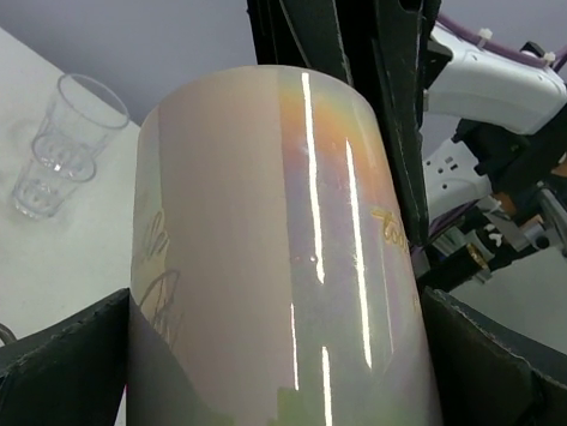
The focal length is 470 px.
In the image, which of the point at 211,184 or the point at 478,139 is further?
the point at 478,139

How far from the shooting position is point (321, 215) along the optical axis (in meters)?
0.117

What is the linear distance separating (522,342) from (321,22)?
4.61 inches

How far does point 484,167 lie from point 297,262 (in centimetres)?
42.8

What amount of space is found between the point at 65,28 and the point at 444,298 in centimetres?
75.1

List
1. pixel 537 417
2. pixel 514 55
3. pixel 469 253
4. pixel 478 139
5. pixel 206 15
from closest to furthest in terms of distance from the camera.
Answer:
pixel 537 417 → pixel 514 55 → pixel 478 139 → pixel 206 15 → pixel 469 253

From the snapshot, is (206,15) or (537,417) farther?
(206,15)

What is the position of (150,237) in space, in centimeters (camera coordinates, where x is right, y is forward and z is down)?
(-3.6, 12.7, 0.7)

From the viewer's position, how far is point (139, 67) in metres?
0.745

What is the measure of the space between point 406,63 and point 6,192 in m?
0.469

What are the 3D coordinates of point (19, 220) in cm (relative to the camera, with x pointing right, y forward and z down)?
(-26.7, 48.1, 0.8)

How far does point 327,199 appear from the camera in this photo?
120 millimetres

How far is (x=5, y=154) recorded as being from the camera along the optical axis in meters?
0.526

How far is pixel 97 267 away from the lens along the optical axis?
0.509m

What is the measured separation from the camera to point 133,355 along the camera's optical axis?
0.117 meters

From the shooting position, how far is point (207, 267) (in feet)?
0.369

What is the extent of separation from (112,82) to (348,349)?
29.55 inches

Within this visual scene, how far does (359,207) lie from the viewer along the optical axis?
0.124m

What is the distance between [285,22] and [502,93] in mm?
286

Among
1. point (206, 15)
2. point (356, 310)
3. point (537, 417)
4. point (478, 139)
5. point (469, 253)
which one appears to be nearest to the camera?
point (537, 417)

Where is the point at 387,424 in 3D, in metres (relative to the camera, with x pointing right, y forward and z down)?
(0.023, 0.099, 0.047)

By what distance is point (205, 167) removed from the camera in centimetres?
12.6

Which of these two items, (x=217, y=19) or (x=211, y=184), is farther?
(x=217, y=19)
